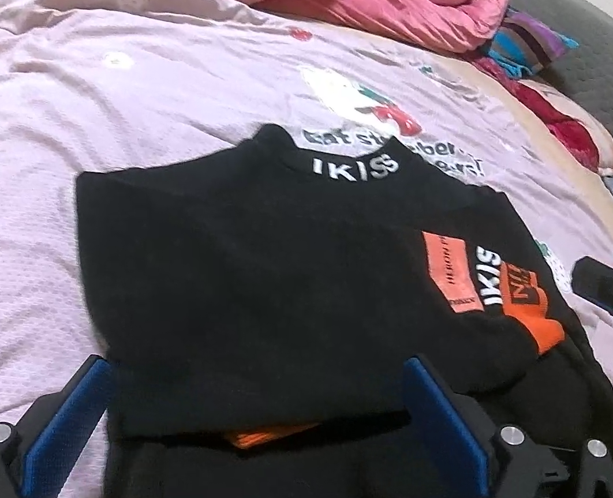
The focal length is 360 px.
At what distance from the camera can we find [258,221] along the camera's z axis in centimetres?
22.4

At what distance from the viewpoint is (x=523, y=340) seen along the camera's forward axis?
0.699 feet

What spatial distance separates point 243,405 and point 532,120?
3.731ft

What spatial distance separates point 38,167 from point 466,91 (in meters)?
0.757

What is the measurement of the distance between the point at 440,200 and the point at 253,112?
0.197 metres

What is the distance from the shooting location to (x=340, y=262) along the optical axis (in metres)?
0.222

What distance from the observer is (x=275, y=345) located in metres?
0.159

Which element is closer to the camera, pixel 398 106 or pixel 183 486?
pixel 183 486

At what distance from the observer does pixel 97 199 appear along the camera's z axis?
0.606 feet

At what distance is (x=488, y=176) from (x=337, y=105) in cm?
21.3

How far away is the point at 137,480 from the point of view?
0.104 meters

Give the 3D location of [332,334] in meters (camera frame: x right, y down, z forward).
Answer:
(0.014, 0.042, 0.175)

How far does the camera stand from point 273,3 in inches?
26.21

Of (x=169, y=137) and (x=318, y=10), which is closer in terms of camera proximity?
(x=169, y=137)

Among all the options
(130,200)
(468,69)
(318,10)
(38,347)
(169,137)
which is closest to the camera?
(38,347)

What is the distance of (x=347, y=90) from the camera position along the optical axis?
43.7 centimetres

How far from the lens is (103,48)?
319 mm

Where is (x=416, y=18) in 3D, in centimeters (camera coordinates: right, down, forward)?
(35.9, -69.4, 87.9)

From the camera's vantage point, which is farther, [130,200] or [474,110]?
[474,110]

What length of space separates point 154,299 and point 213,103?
233mm

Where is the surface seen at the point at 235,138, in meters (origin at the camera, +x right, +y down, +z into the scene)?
(-0.059, -0.095, 0.292)

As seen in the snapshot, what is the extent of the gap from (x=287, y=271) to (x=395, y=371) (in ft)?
0.267

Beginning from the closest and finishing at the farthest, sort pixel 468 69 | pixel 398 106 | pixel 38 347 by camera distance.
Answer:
pixel 38 347 < pixel 398 106 < pixel 468 69
